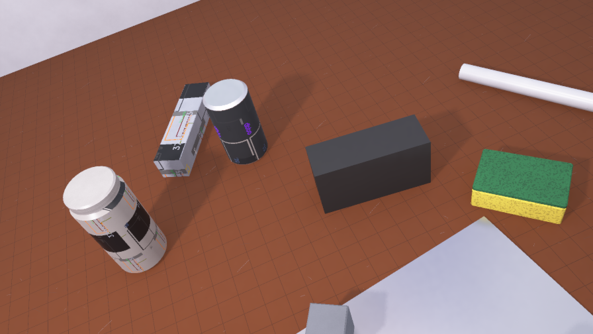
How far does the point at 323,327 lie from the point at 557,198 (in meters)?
0.307

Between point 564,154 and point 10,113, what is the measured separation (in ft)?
3.305

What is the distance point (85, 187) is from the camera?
0.564 m

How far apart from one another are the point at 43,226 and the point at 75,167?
0.402 ft

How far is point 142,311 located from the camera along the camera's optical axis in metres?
0.612

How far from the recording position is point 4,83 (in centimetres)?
106.8

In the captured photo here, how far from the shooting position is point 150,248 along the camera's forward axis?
2.069ft

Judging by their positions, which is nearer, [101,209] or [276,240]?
[101,209]

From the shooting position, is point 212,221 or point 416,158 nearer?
point 416,158

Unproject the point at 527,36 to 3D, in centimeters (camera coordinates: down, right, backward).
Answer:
(-21.8, 38.7, -80.5)

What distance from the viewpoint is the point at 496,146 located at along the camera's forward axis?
0.667 metres

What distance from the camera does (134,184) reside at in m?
0.769

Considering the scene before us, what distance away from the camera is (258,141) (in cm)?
72.3

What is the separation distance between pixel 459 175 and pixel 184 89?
0.483m

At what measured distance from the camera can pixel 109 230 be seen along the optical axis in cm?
57.4

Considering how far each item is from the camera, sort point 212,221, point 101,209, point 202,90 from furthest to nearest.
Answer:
point 202,90 → point 212,221 → point 101,209

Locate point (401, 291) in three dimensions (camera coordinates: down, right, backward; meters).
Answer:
(0.144, 0.121, -0.555)

